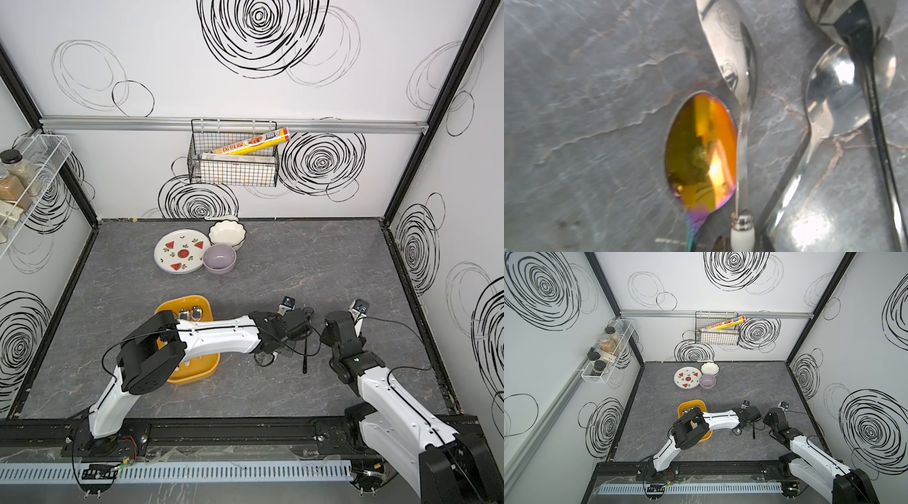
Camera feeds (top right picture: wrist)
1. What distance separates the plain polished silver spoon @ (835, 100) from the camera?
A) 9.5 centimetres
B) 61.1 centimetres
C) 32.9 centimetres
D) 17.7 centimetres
A) 9.5 centimetres
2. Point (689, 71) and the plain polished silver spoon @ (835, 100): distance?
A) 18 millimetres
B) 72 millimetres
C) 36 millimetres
B) 72 millimetres
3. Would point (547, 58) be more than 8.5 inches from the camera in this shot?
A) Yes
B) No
B) No
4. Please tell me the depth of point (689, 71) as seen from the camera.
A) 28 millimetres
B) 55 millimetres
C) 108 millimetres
C) 108 millimetres
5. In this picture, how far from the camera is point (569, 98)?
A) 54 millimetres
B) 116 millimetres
B) 116 millimetres
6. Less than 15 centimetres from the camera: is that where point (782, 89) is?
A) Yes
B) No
A) Yes
